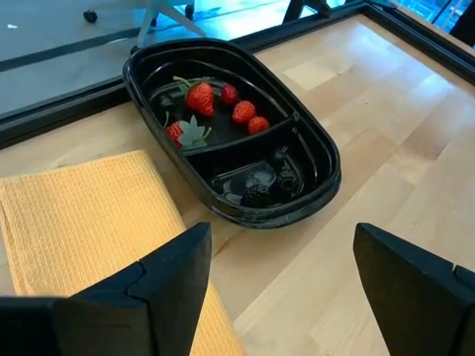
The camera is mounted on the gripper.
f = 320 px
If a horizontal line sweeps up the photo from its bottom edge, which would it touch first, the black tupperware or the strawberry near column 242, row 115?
The black tupperware
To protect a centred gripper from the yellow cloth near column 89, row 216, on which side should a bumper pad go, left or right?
Left
